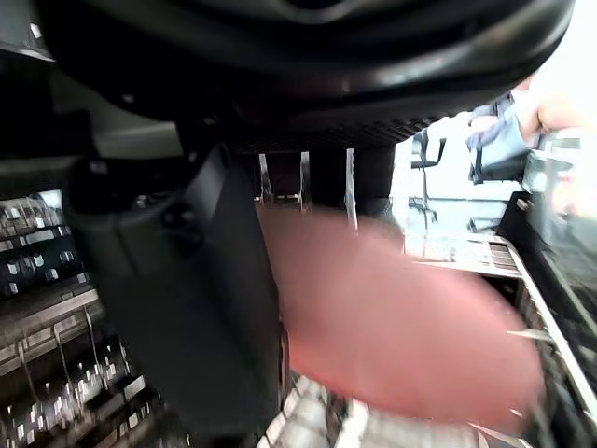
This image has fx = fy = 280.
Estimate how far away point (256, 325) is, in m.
0.070
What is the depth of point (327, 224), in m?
0.087
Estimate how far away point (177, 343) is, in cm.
6.0
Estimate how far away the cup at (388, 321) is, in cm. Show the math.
Physical size ≈ 5.1 cm
Endpoints: (348, 397), (419, 263)
Apparent size = √((419 - 348)² + (397 - 263)²) = 152 px
Distance from the camera = focal length × physical size / apparent size = 280 × 5.1 / 152 = 9.4 cm
